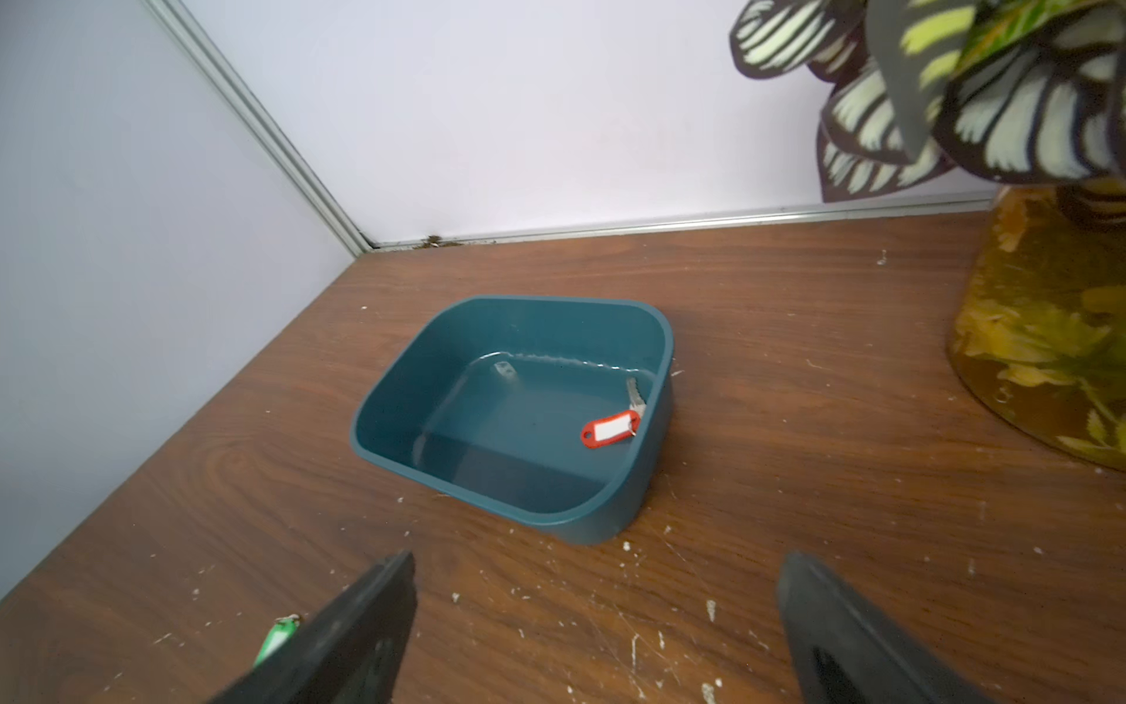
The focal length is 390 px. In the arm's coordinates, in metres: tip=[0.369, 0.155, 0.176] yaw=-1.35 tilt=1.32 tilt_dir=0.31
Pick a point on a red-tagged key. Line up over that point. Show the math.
Red-tagged key: at (604, 431)
Where the gripper would land: below the picture
Gap right in the picture ≈ -0.031 m
Gap up in the picture ≈ 0.155 m
Picture right, in the arm's axes = (cos(yaw), sin(yaw)) = (cos(-1.35), sin(-1.35)) = (0.219, -0.976)
Picture up, in the arm's axes = (-sin(yaw), cos(yaw)) = (0.976, 0.219)
Move = gap right × picture right + gap up × picture up = -0.031 × (0.219, -0.976) + 0.155 × (0.976, 0.219) = (0.144, 0.064) m
Target = tip + move = (0.369, 0.155) + (0.144, 0.064) = (0.513, 0.219) m
Length of the move = √(0.144² + 0.064²) = 0.158 m
Lined up before the move (within 0.02 m)? 0.158 ≥ 0.02, so no
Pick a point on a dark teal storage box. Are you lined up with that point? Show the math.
Dark teal storage box: at (475, 414)
Where the gripper would land: below the picture
Gap right in the picture ≈ -0.157 m
Gap up in the picture ≈ 0.205 m
Picture right, in the arm's axes = (cos(yaw), sin(yaw)) = (cos(-1.35), sin(-1.35)) = (0.219, -0.976)
Picture up, in the arm's axes = (-sin(yaw), cos(yaw)) = (0.976, 0.219)
Move = gap right × picture right + gap up × picture up = -0.157 × (0.219, -0.976) + 0.205 × (0.976, 0.219) = (0.166, 0.198) m
Target = tip + move = (0.369, 0.155) + (0.166, 0.198) = (0.535, 0.353) m
Length of the move = √(0.166² + 0.198²) = 0.258 m
Lined up (within 0.02 m)? 0.258 ≥ 0.02, so no
